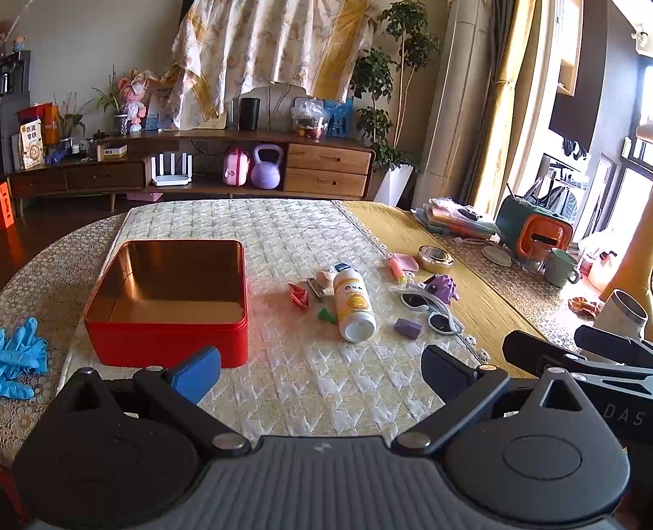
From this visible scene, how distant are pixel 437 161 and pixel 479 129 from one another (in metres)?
0.356

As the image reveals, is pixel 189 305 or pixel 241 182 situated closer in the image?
pixel 189 305

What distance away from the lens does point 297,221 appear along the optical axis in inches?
26.75

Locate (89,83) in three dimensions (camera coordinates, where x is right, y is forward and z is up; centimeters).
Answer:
(-157.3, 139.2, 123.5)

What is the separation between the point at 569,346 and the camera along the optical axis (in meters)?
0.436

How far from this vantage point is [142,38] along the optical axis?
4.418 ft

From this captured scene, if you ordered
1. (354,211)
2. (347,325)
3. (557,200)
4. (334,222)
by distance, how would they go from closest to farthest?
1. (347,325)
2. (334,222)
3. (354,211)
4. (557,200)

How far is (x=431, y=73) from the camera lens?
5.624ft

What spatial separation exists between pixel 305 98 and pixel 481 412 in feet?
6.601

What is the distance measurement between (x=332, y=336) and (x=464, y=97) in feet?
6.067

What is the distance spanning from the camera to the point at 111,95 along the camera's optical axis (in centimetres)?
140.9

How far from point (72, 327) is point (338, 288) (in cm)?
37.3

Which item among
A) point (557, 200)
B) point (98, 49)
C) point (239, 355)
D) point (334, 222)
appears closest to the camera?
point (239, 355)

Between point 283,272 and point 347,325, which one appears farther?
point 283,272

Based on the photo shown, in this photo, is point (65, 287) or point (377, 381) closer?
point (377, 381)

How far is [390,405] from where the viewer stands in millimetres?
307

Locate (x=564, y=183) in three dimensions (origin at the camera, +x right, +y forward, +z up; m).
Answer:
(1.748, 1.774, 0.613)

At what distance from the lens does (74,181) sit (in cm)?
143.2

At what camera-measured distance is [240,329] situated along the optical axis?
298 mm

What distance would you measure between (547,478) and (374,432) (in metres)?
0.270

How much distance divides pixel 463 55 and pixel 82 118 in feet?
8.266

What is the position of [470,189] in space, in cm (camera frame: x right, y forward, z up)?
(89.5, 178.8, 47.4)

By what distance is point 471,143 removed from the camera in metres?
1.785
